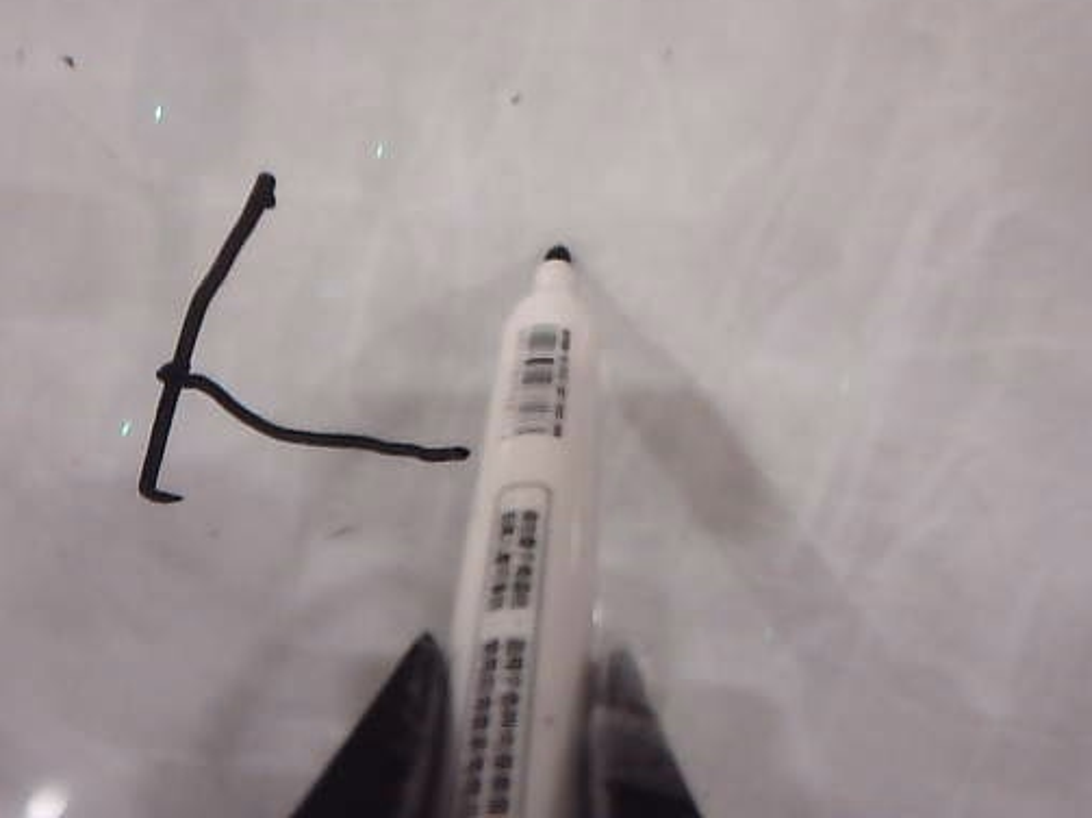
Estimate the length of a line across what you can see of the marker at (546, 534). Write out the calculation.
Real span ≈ 1.5 cm
Edge pixels: (468, 528), (596, 538)
Apparent span = √((596 − 468)² + (538 − 528)²) = 128 px
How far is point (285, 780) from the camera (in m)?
0.215
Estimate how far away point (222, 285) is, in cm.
18.4
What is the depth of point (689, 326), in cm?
17.3
